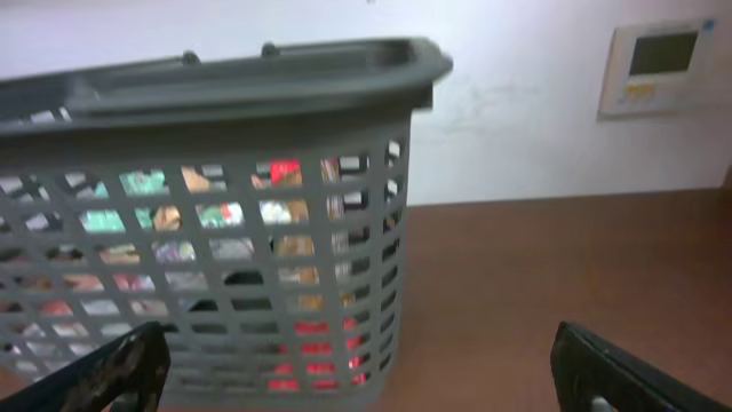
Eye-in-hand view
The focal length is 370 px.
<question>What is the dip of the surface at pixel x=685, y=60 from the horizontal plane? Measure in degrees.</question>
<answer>88</answer>
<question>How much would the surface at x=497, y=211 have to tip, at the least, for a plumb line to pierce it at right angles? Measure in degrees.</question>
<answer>0</answer>
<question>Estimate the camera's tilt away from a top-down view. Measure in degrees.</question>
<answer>63</answer>
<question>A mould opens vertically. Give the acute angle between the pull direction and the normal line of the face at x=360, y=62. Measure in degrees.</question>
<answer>79</answer>
